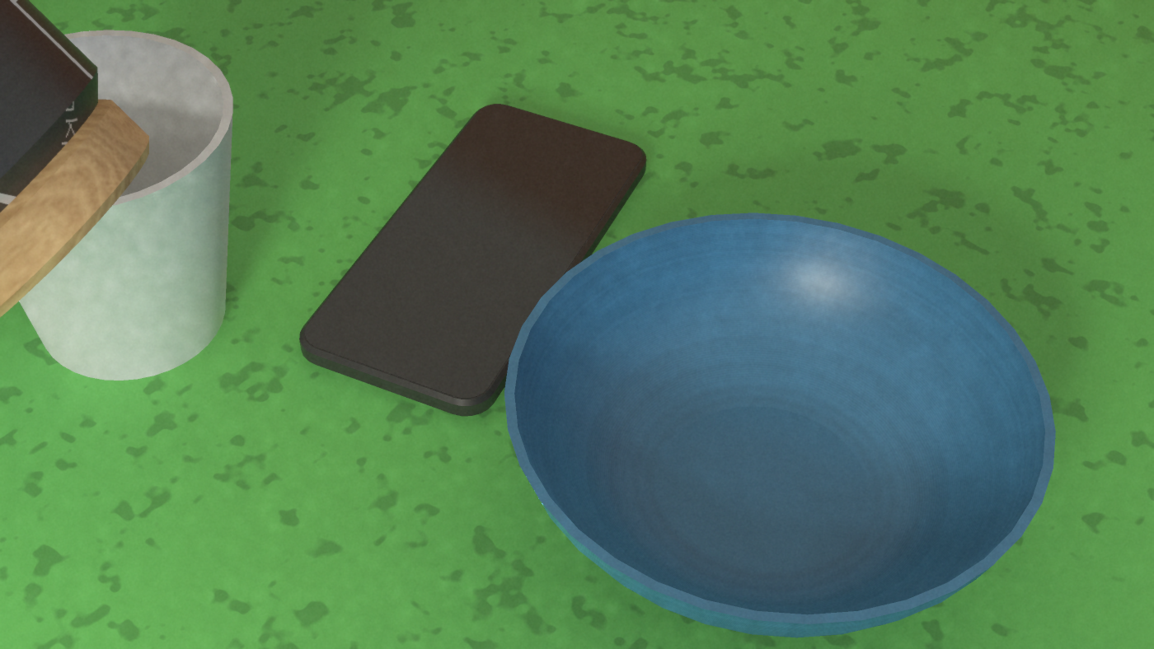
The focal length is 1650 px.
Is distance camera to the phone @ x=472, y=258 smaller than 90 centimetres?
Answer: yes
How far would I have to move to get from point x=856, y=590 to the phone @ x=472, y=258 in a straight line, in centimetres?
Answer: 18.4
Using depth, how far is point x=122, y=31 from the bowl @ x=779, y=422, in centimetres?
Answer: 25.1
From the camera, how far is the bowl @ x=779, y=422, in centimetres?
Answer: 53.8
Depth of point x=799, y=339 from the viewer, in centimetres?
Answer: 55.2
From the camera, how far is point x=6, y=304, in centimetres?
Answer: 33.3
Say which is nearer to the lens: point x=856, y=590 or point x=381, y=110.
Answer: point x=856, y=590
